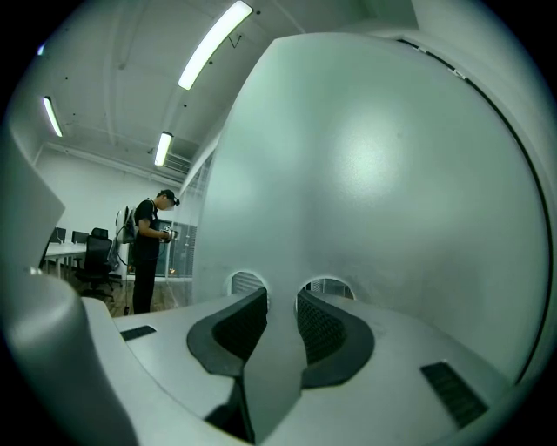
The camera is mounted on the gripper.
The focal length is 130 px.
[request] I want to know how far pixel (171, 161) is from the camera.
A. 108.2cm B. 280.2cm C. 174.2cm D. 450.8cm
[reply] B. 280.2cm
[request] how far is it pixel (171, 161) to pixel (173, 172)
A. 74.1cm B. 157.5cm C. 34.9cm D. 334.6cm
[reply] C. 34.9cm
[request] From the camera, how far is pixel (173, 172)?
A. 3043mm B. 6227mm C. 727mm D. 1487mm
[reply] A. 3043mm
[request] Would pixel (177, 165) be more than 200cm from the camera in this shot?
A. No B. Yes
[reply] B. Yes
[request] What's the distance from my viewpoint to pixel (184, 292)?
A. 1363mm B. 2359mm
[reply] A. 1363mm
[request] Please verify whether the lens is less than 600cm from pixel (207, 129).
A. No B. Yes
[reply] B. Yes
